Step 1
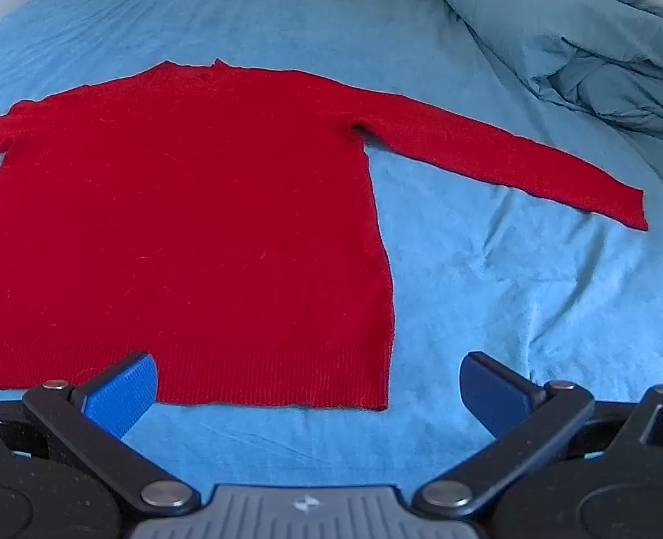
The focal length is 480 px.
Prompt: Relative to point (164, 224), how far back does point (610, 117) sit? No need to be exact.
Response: Point (610, 117) is 256 millimetres farther back.

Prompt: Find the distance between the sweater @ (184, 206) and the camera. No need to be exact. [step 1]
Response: 463 millimetres.

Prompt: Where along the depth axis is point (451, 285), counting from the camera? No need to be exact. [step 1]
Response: Roughly 435 millimetres.

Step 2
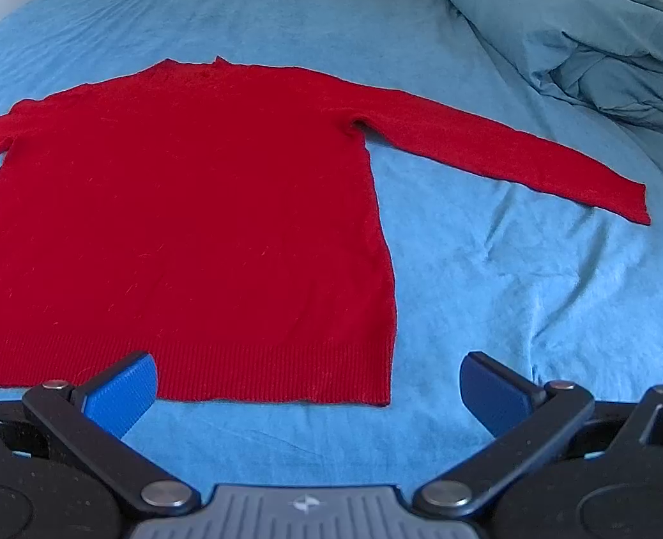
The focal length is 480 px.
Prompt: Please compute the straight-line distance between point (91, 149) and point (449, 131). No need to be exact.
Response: About 458 millimetres apart.

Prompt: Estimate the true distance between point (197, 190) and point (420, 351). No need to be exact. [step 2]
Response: Around 273 millimetres, point to point.

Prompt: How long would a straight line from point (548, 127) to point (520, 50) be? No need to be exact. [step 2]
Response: Looks like 163 millimetres.

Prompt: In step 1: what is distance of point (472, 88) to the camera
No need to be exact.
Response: The depth is 767 millimetres.

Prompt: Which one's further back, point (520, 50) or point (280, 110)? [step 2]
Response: Point (520, 50), by depth.

